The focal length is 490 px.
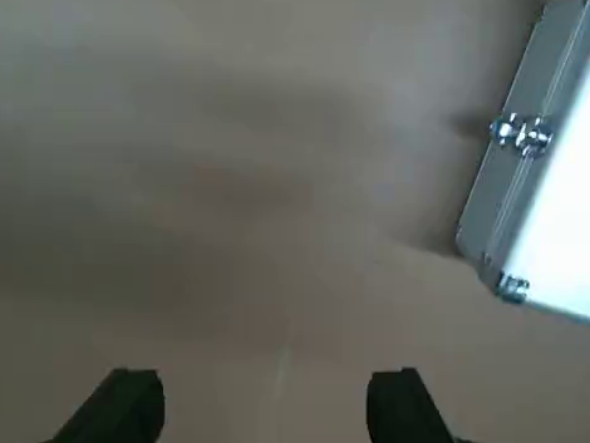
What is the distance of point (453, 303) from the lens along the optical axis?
53.2 centimetres

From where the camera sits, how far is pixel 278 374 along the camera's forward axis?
0.579 meters

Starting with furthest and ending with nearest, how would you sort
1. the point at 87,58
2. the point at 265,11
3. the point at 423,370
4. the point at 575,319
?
1. the point at 423,370
2. the point at 87,58
3. the point at 265,11
4. the point at 575,319

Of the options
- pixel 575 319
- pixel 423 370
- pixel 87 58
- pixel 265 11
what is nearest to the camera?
pixel 575 319

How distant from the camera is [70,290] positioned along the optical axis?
0.581m

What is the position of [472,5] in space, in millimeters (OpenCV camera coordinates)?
(168, -205, 459)

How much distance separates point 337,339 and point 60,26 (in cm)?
45.1

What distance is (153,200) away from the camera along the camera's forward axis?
542 millimetres

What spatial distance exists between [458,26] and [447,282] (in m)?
0.262

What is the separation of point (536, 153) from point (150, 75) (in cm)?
37.8

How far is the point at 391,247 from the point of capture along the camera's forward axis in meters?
0.526

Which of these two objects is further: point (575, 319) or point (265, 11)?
point (265, 11)

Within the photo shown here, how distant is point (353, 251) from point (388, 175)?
0.091 metres

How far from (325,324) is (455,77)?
0.298 m

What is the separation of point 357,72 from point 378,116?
0.048 meters

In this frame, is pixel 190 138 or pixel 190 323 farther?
pixel 190 323

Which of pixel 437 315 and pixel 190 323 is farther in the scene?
pixel 190 323

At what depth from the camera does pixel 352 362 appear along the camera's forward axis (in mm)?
564

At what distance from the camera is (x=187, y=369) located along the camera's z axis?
59.0 cm

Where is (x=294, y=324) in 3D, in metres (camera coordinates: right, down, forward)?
(-0.001, 0.119, 0.560)

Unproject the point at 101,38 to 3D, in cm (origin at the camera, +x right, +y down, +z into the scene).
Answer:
(-20.1, -19.0, 50.5)

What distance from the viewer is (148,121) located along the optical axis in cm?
52.1

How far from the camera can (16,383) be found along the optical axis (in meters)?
0.623
